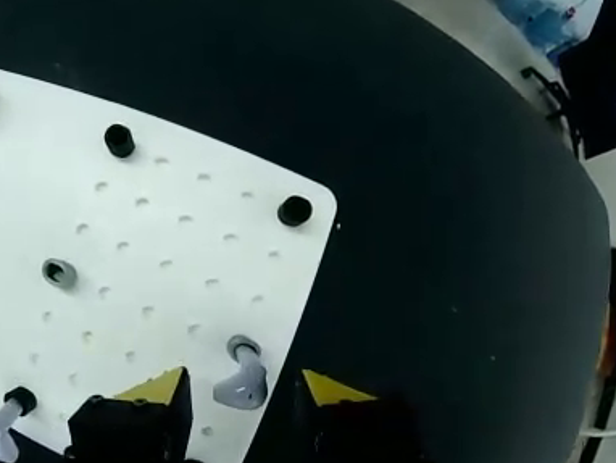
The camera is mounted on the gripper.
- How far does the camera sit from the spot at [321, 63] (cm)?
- Around 18.1 centimeters.
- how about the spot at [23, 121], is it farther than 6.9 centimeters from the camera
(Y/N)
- Y
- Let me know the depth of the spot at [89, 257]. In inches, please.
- That's 4.6 inches.
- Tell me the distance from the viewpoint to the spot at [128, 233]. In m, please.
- I'd say 0.124 meters.
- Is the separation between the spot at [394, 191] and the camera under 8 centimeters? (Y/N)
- N
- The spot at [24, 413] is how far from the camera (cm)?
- Around 8.6 centimeters.
